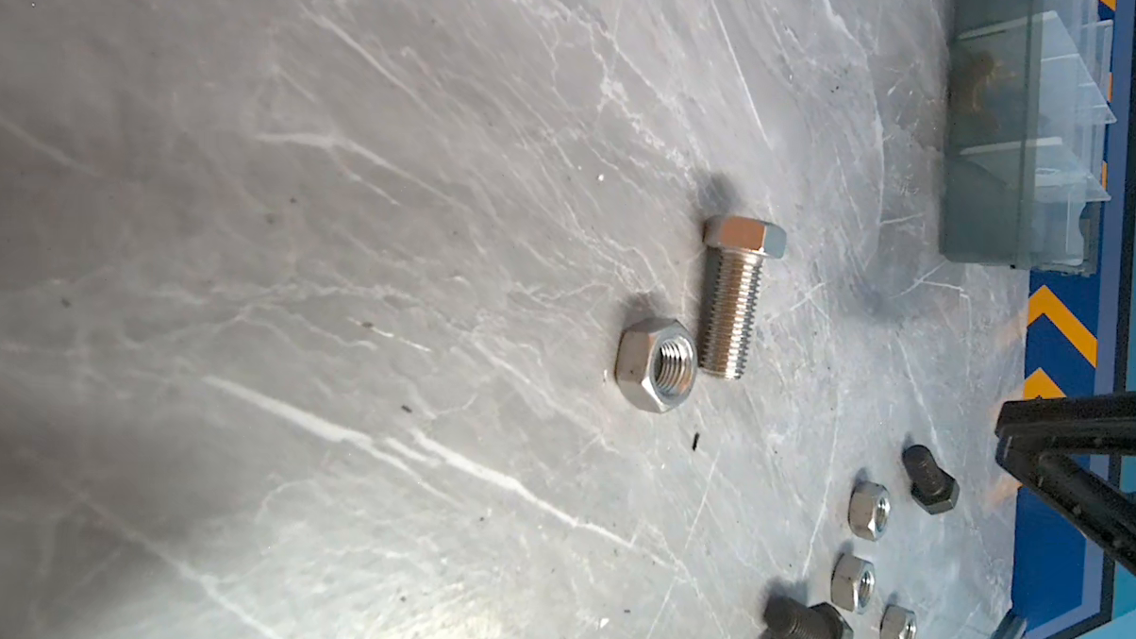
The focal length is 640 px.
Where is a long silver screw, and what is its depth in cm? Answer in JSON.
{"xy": [747, 240], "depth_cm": 20.2}
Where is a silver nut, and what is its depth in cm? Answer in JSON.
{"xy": [653, 374], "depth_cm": 18.4}
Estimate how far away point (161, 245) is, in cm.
10.5
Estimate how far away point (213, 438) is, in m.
0.113
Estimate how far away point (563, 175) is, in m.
0.169
